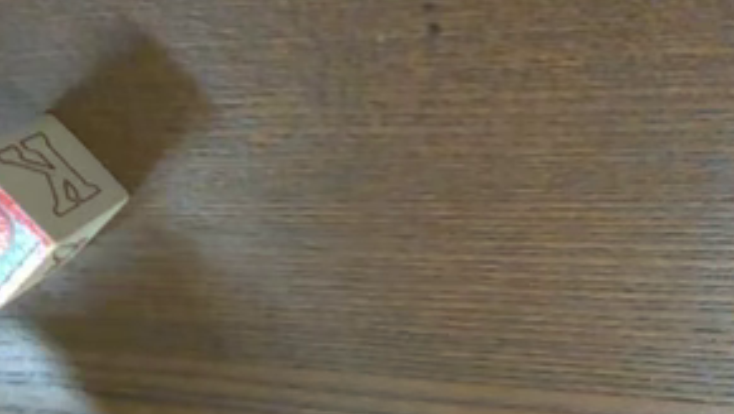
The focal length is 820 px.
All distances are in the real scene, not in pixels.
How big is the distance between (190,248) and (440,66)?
0.084 m

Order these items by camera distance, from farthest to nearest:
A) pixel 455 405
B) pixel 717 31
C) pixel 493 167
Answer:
pixel 455 405
pixel 493 167
pixel 717 31

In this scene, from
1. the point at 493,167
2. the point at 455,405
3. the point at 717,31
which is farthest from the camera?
the point at 455,405

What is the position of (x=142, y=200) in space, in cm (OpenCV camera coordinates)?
(-5.7, -0.1, 21.7)

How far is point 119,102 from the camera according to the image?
207 millimetres

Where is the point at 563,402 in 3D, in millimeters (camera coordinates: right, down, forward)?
(50, 49, 201)

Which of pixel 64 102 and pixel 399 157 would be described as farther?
pixel 64 102

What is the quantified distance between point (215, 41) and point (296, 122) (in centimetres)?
2.6

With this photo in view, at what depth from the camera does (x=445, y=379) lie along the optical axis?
209mm

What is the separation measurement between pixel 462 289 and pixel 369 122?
4.6 centimetres

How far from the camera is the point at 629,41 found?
0.534 feet

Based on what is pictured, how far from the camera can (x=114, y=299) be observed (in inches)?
9.22

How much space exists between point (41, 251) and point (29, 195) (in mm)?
13

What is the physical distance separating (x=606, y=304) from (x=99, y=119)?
13.2 cm

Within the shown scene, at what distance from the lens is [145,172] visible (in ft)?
0.698

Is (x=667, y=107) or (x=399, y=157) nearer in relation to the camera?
(x=667, y=107)

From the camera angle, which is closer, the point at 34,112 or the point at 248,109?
the point at 248,109

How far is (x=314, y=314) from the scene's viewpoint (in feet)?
0.703

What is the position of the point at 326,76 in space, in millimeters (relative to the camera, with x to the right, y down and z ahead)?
(-9, -29, 187)

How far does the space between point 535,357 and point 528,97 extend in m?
0.066

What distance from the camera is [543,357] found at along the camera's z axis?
0.197m

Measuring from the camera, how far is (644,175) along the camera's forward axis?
17.2 centimetres

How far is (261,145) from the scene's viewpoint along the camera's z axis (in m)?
0.199
